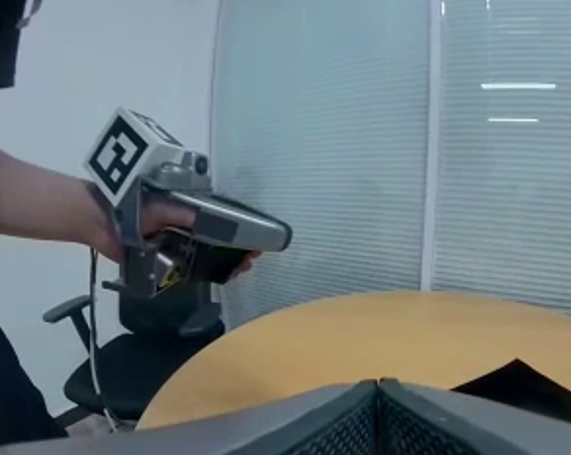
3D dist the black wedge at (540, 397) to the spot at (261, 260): 119.2 cm.
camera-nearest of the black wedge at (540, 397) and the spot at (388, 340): The black wedge at (540, 397).
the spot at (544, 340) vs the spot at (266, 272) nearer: The spot at (544, 340).
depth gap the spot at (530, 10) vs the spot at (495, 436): 50.8 cm.
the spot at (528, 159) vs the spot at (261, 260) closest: The spot at (528, 159).
